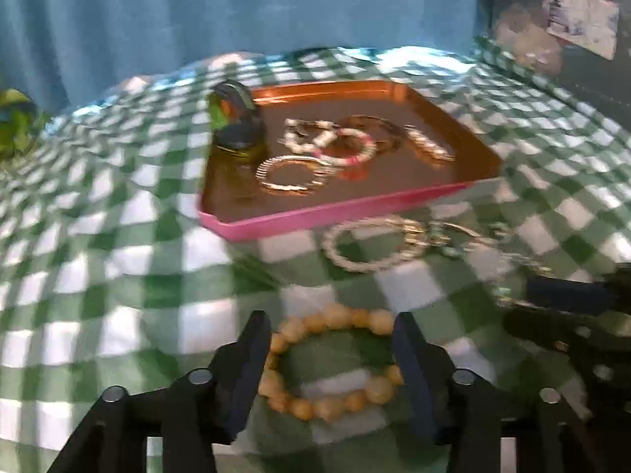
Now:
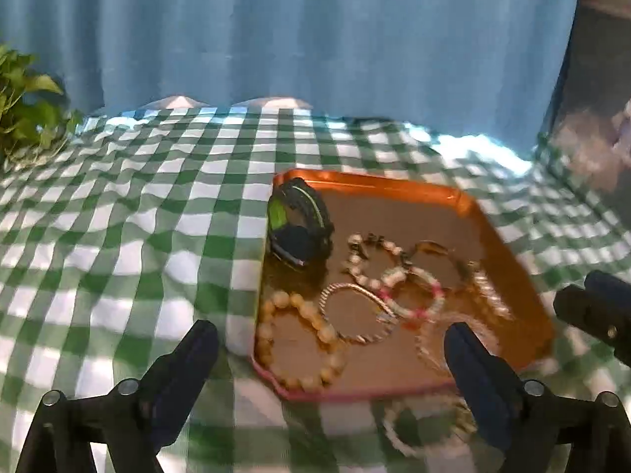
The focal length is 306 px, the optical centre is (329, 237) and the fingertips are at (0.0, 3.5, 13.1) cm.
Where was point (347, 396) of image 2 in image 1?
[285, 224]
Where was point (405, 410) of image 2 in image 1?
[345, 233]
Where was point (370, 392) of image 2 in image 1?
[306, 215]
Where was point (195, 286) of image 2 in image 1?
[155, 185]
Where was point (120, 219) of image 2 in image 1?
[92, 165]
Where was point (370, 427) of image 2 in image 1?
[310, 249]
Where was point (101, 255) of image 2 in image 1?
[78, 195]
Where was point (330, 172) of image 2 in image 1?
[269, 90]
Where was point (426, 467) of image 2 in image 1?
[376, 281]
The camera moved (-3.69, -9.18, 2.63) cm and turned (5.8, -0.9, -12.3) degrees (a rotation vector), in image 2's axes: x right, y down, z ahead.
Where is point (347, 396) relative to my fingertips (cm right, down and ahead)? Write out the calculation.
Same point in image 1: (285, 224)
Lens distortion: too large to triangulate
Estimated depth ≈ 16.4 cm
Right of the camera ≈ 1.1 cm
Down from the camera ≈ 9.5 cm
Offset = (right, down, depth) - fingertips = (1.1, 9.5, 16.4) - (0.0, 3.5, 13.1) = (1.1, 6.0, 3.3) cm
Between the fingers? no
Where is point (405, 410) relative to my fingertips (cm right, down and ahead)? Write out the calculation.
Same point in image 1: (345, 233)
Lens distortion: too large to triangulate
Estimated depth ≈ 16.9 cm
Right of the camera ≈ 4.9 cm
Down from the camera ≈ 11.1 cm
Offset = (right, down, depth) - fingertips = (4.9, 11.1, 16.9) - (0.0, 3.5, 13.1) = (4.9, 7.6, 3.8) cm
Between the fingers? no
